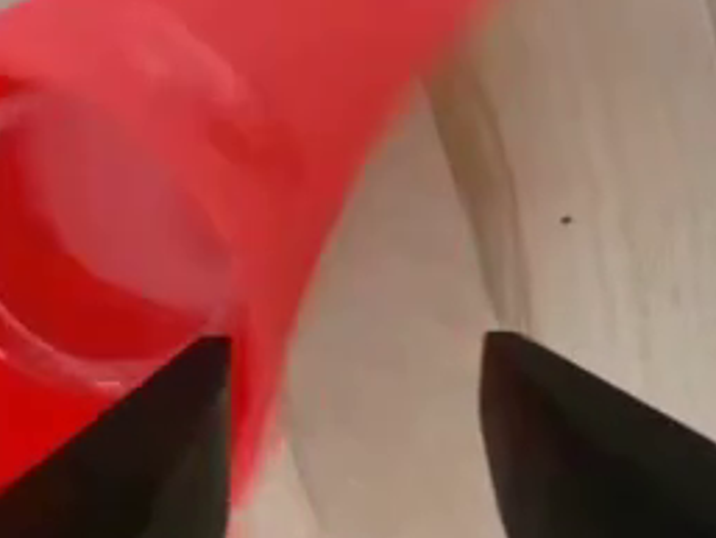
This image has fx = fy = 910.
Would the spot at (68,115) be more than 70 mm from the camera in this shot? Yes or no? yes
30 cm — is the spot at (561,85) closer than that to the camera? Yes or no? yes
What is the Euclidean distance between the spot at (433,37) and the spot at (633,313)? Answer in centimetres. ~6 cm
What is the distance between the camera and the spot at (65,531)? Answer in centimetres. ~6 cm
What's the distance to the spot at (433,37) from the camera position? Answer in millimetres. ~149 mm
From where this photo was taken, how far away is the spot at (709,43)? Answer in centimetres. ~15 cm
